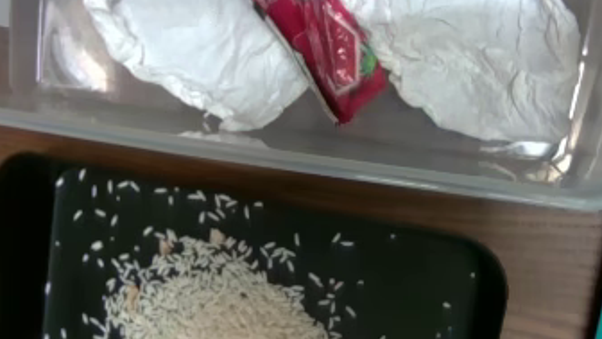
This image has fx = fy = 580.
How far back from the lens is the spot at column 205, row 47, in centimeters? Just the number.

30.6

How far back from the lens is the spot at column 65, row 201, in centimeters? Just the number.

35.0

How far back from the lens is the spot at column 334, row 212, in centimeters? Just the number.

30.7

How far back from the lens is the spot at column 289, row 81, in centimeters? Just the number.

28.1

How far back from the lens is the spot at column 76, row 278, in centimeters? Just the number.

35.0

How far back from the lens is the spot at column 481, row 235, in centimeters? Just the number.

28.9

